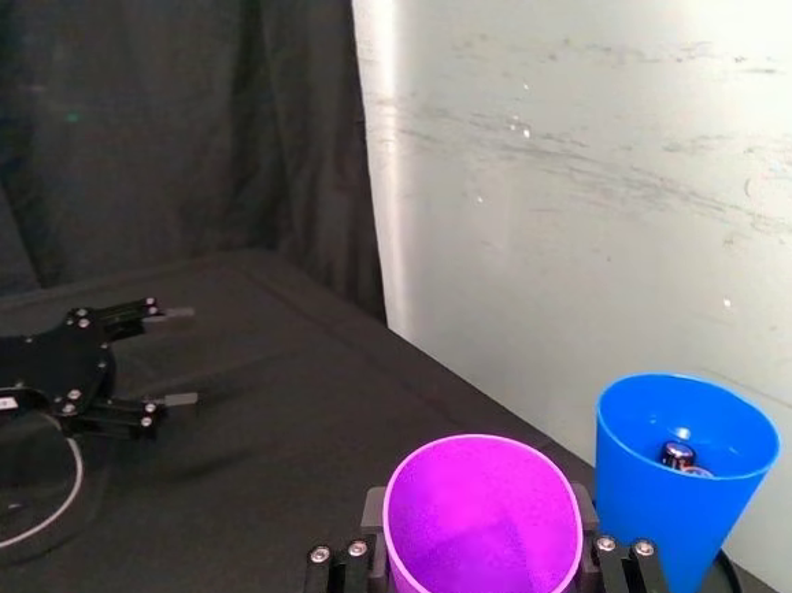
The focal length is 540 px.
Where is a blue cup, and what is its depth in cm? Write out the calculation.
Location: (680, 510)
Edge pixels: (598, 435), (737, 518)
Size in the image = √((737 − 598)² + (518 − 435)²) = 162 px
Actual size ≈ 5.4 cm
Depth = focal length × actual size / size in the image = 540 × 5.4 / 162 = 18.0 cm
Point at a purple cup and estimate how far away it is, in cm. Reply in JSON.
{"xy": [483, 521], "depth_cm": 17.2}
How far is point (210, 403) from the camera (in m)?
0.492
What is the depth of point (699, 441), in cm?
22.7
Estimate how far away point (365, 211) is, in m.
0.966
